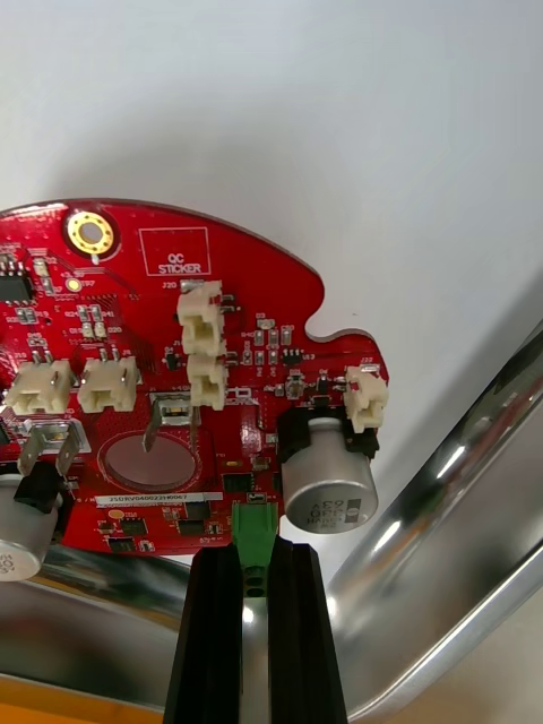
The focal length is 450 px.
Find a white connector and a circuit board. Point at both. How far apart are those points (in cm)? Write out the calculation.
White connector: pixel (364, 401), depth ≈ 9.0 cm
Circuit board: pixel (123, 295), depth ≈ 8.1 cm
Gap across the image ≈ 5.0 cm
Depth gap = 9.0 − 8.1 = 0.9 cm
Distance = √(gap across the image² + depth gap²) = √(5.0² + 0.9²) = 5.1 cm
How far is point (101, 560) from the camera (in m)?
0.130
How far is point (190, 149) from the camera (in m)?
0.087
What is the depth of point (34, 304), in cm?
8.1
